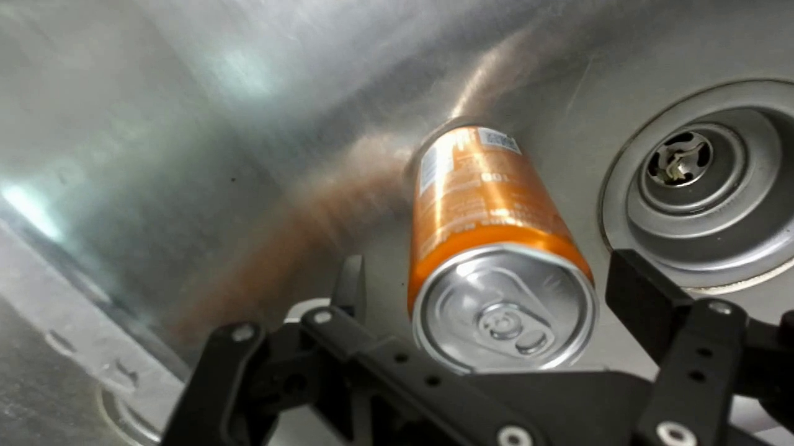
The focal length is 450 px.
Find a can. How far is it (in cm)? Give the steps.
Pixel: (503, 302)
Endpoints: (411, 250), (577, 248)
Apparent size = sqrt((577 - 411)^2 + (250 - 248)^2) = 166 px
Actual size ≈ 5.0 cm
Distance from the camera = focal length * actual size / apparent size = 450 * 5.0 / 166 = 13.6 cm
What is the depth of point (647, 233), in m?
0.262
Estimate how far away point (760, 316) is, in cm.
25.3
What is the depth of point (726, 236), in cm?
25.6
